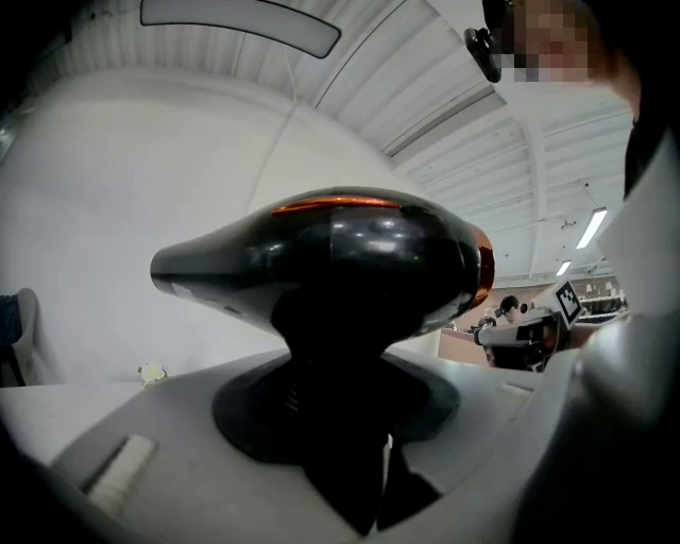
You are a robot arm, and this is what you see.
[request] Compute the depth of the spot at pixel <367, 247> in camera coordinates. Use cm. Leave out the unit.
[reply] 6.1
[request] Compute the depth of the spot at pixel <432, 311> in camera coordinates. Use cm. Leave out the unit.
[reply] 6.9
[request] Compute the depth of the spot at pixel <464, 194> in camera coordinates. Use cm. Leave out the unit.
[reply] 159.6
[request] Compute the depth of the spot at pixel <230, 354> in camera coordinates. Use cm. Leave out the unit.
[reply] 54.1
[request] Compute the depth of the spot at pixel <435, 169> in camera coordinates. Use cm. Leave out the unit.
[reply] 138.5
